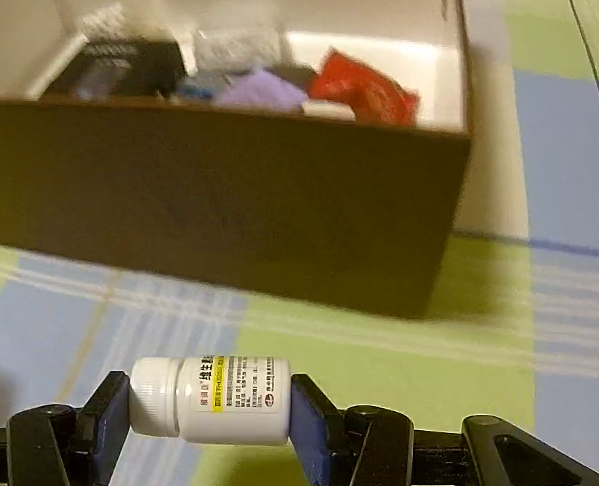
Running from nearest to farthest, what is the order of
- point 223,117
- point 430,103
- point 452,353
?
point 223,117, point 452,353, point 430,103

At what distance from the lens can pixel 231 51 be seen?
33.9 cm

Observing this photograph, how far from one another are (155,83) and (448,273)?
0.206 meters

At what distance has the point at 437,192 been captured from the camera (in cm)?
18.8

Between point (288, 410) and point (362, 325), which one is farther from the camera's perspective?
point (362, 325)

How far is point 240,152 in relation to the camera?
0.191 metres

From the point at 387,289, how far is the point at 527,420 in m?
0.089

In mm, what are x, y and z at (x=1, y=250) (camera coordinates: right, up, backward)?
(-178, -4, -290)

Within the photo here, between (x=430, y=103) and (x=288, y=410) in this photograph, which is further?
(x=430, y=103)

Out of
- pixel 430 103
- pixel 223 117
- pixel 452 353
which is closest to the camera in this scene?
pixel 223 117

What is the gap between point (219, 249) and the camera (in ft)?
0.800

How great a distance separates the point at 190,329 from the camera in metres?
0.256

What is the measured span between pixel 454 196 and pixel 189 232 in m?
0.116

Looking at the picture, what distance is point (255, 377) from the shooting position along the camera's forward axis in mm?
128

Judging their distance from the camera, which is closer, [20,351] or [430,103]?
[20,351]

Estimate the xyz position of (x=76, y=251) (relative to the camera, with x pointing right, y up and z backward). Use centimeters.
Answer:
(-12.0, -0.5, -27.6)

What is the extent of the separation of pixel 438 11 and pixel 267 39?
0.132 metres

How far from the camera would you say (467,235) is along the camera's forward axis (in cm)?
28.6

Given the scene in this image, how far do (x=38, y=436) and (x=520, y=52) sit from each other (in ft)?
1.398

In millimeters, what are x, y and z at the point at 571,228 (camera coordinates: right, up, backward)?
(158, 9, -286)

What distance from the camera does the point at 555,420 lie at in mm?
220

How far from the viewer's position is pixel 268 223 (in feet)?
0.724

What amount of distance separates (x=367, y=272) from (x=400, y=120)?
4.93 inches
